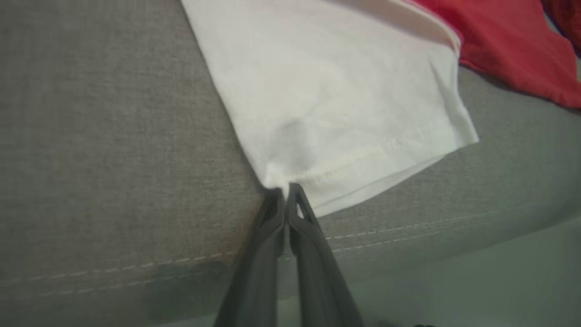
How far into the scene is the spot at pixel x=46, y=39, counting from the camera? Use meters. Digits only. 0.069
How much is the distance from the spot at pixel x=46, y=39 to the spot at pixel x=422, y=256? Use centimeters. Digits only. 20.0
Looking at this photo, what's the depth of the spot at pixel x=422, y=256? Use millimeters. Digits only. 134
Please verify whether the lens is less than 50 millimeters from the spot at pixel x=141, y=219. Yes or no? No
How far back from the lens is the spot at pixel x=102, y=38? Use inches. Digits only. 3.0
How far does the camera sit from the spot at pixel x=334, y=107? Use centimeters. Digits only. 10.4
